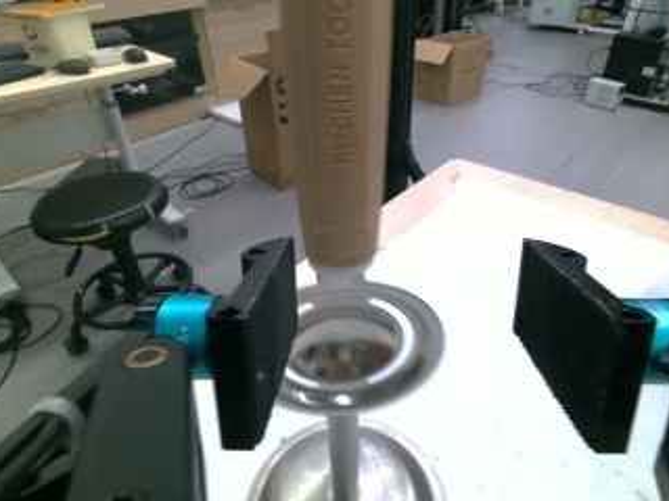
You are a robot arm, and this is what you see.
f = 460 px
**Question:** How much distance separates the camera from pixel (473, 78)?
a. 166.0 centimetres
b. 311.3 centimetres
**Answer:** b

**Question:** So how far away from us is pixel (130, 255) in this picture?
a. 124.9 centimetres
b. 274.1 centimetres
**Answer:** a

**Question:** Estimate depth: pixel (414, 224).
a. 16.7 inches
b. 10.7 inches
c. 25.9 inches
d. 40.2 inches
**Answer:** c

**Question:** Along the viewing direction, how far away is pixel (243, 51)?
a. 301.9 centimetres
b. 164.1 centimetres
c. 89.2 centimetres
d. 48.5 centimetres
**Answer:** a

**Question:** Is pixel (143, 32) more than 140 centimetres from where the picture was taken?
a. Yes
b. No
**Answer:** a

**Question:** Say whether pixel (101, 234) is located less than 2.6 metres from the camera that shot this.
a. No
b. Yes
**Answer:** b

